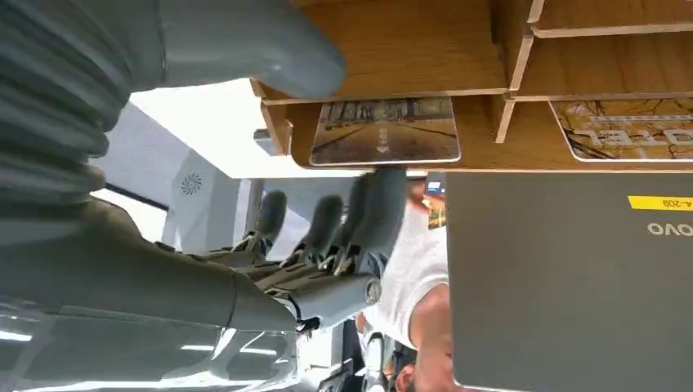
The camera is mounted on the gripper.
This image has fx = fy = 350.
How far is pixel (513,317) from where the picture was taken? 24.2cm.
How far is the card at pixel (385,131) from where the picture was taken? 14.1cm.
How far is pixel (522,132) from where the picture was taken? 16.0cm.
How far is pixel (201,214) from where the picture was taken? 132.6cm.
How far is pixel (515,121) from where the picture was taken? 16.3cm.
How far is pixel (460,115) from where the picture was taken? 17.0cm.
